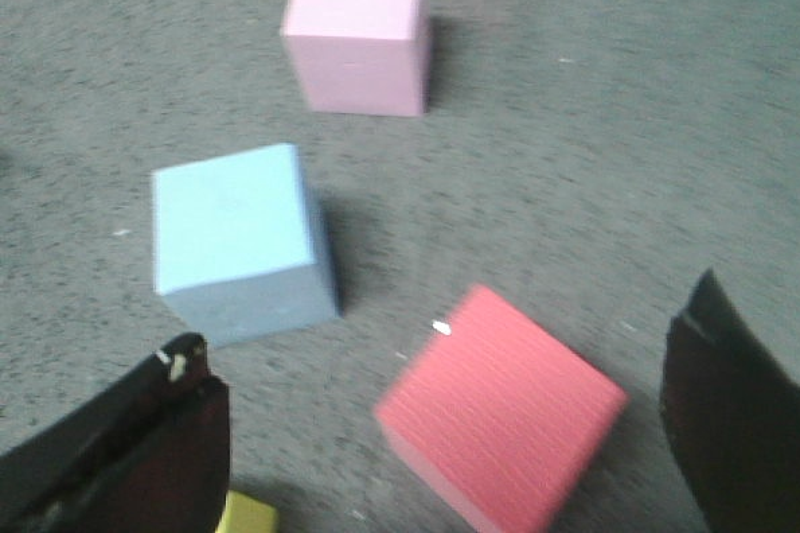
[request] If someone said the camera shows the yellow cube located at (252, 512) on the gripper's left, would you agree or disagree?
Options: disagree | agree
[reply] agree
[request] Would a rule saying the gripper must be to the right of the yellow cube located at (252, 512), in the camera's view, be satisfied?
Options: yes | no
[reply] yes
